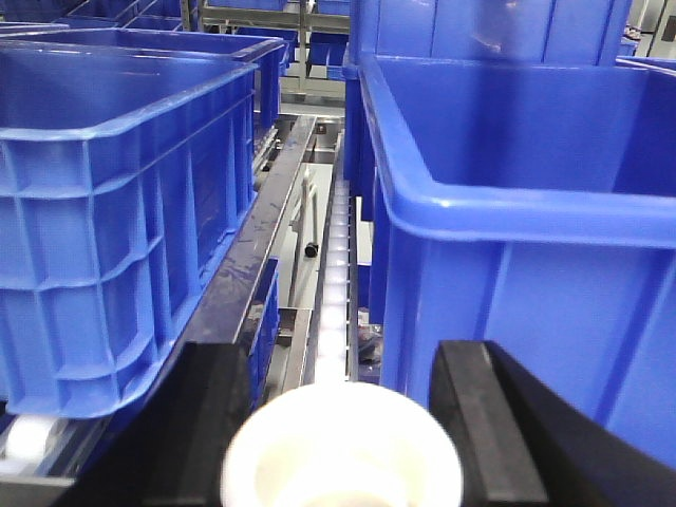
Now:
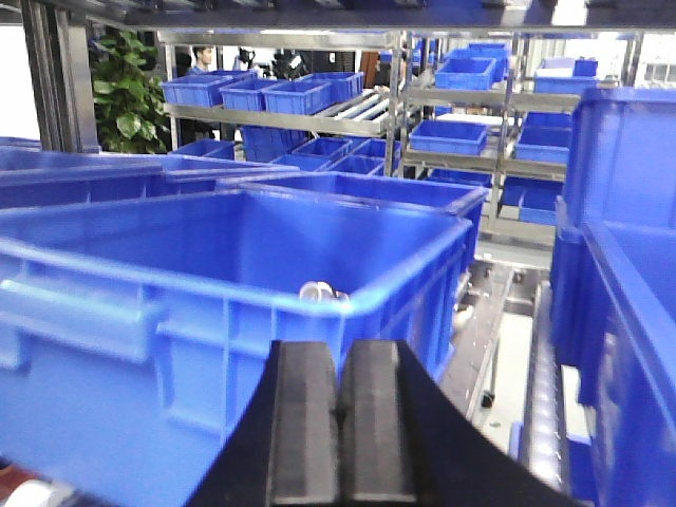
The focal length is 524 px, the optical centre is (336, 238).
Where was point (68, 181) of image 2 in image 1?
out of view
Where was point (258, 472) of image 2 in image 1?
on the gripper
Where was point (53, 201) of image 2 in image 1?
out of view
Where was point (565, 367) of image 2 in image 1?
[358, 197]
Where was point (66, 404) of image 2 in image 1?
out of view
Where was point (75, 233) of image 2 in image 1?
out of view
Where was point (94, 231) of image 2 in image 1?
out of view
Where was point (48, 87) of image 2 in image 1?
out of view
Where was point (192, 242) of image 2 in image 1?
out of view
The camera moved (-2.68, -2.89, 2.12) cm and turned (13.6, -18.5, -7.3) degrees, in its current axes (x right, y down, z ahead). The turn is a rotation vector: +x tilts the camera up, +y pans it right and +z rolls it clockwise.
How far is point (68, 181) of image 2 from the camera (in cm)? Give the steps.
Same point in image 1: out of view, so can't triangulate
Depth by eye ≈ 64.5 cm
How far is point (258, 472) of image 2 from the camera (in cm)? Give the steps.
Same point in image 1: it moves with the camera, so can't triangulate
Depth by eye ≈ 7.6 cm
